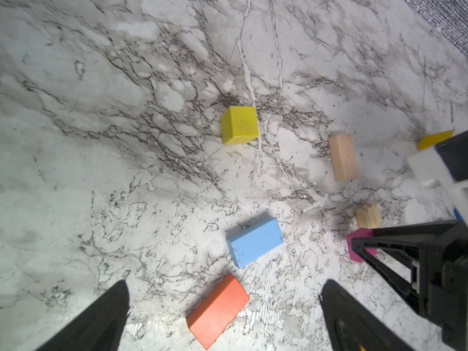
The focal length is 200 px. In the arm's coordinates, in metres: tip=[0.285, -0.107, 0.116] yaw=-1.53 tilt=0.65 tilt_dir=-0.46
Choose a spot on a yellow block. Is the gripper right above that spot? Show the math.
Yellow block: pixel (239, 122)
Where the gripper would land: (182, 244)
Gap right in the picture ≈ 0.050 m
Gap up in the picture ≈ 0.115 m
Picture right, in the arm's axes = (cos(yaw), sin(yaw)) = (cos(-1.53), sin(-1.53)) = (0.041, -0.999)
Picture up, in the arm's axes = (-sin(yaw), cos(yaw)) = (0.999, 0.041)
Move = gap right × picture right + gap up × picture up = 0.050 × (0.041, -0.999) + 0.115 × (0.999, 0.041) = (0.117, -0.045) m
Goal = tip + move = (0.285, -0.107) + (0.117, -0.045) = (0.402, -0.152) m
Distance to move = √(0.117² + (-0.045)²) = 0.125 m
Lined up (within 0.02 m)? 0.125 ≥ 0.02, so no
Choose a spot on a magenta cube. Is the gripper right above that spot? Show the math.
Magenta cube: pixel (362, 233)
Where the gripper would land: (182, 244)
Gap right in the picture ≈ 0.210 m
Gap up in the picture ≈ 0.005 m
Picture right, in the arm's axes = (cos(yaw), sin(yaw)) = (cos(-1.53), sin(-1.53)) = (0.041, -0.999)
Picture up, in the arm's axes = (-sin(yaw), cos(yaw)) = (0.999, 0.041)
Move = gap right × picture right + gap up × picture up = 0.210 × (0.041, -0.999) + 0.005 × (0.999, 0.041) = (0.014, -0.210) m
Goal = tip + move = (0.285, -0.107) + (0.014, -0.210) = (0.299, -0.317) m
Distance to move = √(0.014² + (-0.210)²) = 0.210 m
Lined up (within 0.02 m)? 0.210 ≥ 0.02, so no
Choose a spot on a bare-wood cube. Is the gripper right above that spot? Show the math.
Bare-wood cube: pixel (341, 144)
Where the gripper would land: (182, 244)
Gap right in the picture ≈ 0.207 m
Gap up in the picture ≈ 0.113 m
Picture right, in the arm's axes = (cos(yaw), sin(yaw)) = (cos(-1.53), sin(-1.53)) = (0.041, -0.999)
Picture up, in the arm's axes = (-sin(yaw), cos(yaw)) = (0.999, 0.041)
Move = gap right × picture right + gap up × picture up = 0.207 × (0.041, -0.999) + 0.113 × (0.999, 0.041) = (0.121, -0.202) m
Goal = tip + move = (0.285, -0.107) + (0.121, -0.202) = (0.406, -0.309) m
Distance to move = √(0.121² + (-0.202)²) = 0.235 m
Lined up (within 0.02 m)? 0.235 ≥ 0.02, so no
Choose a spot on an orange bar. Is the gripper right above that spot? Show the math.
Orange bar: pixel (212, 316)
Where the gripper would land: (182, 244)
Gap right in the picture ≈ 0.027 m
Gap up in the picture ≈ -0.062 m
Picture right, in the arm's axes = (cos(yaw), sin(yaw)) = (cos(-1.53), sin(-1.53)) = (0.041, -0.999)
Picture up, in the arm's axes = (-sin(yaw), cos(yaw)) = (0.999, 0.041)
Move = gap right × picture right + gap up × picture up = 0.027 × (0.041, -0.999) + (-0.062) × (0.999, 0.041) = (-0.061, -0.030) m
Goal = tip + move = (0.285, -0.107) + (-0.061, -0.030) = (0.224, -0.137) m
Distance to move = √((-0.061)² + (-0.030)²) = 0.068 m
Lined up (within 0.02 m)? 0.068 ≥ 0.02, so no
